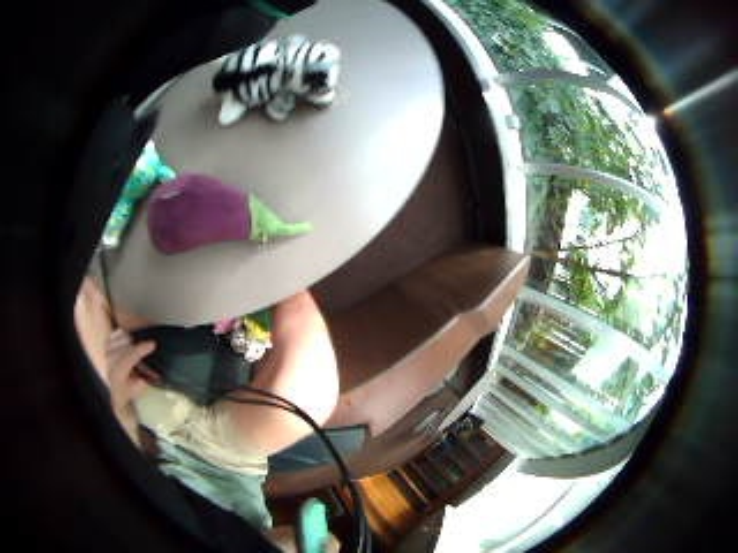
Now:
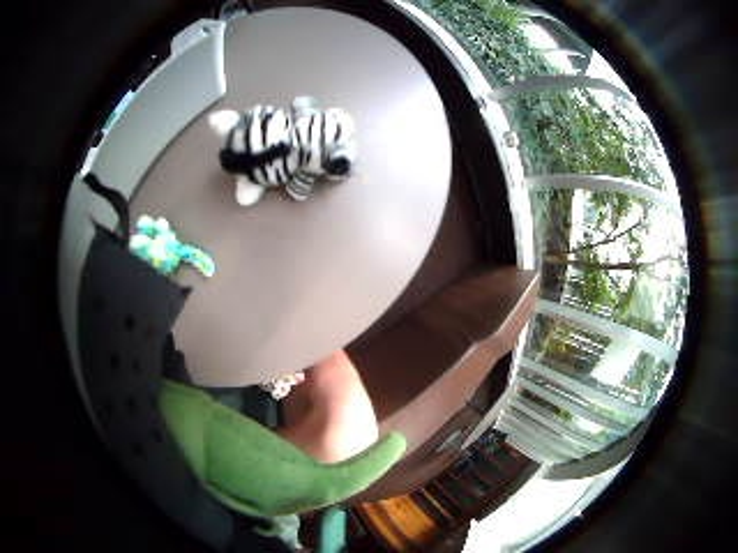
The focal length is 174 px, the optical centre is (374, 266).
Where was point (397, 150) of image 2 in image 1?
[385, 92]
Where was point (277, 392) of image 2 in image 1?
[251, 355]
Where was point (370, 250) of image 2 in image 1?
[346, 180]
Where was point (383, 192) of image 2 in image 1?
[366, 125]
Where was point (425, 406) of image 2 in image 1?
[402, 377]
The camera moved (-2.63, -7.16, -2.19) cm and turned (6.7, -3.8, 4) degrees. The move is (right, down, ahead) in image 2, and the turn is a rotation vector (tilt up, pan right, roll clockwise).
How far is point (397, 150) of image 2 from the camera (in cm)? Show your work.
Same point in image 1: (385, 92)
Lens distortion: too large to triangulate
Estimated depth ≈ 27.0 cm
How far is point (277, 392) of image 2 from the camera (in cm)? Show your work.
Same point in image 1: (251, 355)
Lens distortion: too large to triangulate
Estimated depth ≈ 51.5 cm
